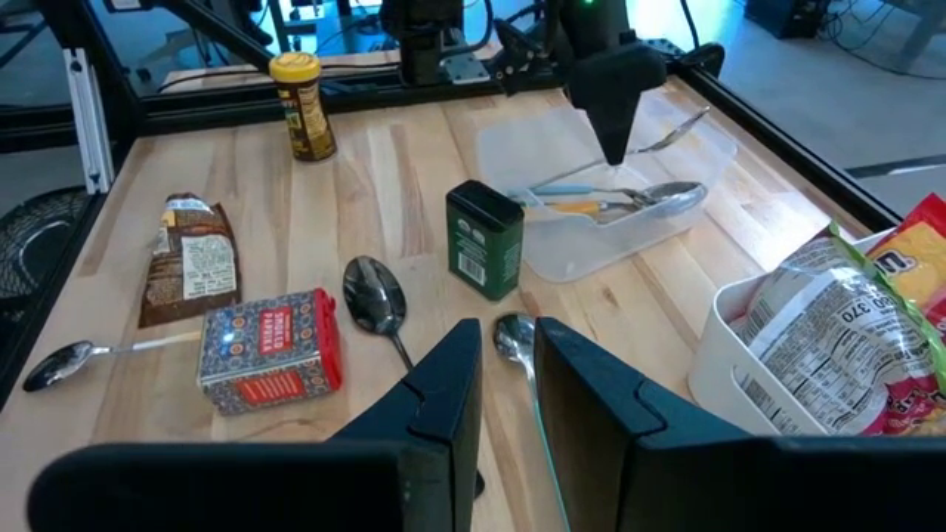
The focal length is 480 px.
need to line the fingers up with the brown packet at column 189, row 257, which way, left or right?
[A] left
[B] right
A

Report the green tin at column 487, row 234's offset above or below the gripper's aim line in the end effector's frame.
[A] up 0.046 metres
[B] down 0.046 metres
B

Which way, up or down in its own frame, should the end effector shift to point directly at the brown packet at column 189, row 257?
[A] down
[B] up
A

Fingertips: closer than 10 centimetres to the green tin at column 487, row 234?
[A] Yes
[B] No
B

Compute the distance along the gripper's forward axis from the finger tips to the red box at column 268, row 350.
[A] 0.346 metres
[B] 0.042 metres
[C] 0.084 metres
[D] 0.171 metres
D

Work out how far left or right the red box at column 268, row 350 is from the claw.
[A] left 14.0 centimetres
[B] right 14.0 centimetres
A

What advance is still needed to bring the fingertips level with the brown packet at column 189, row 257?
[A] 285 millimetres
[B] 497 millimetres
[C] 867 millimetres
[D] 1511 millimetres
A

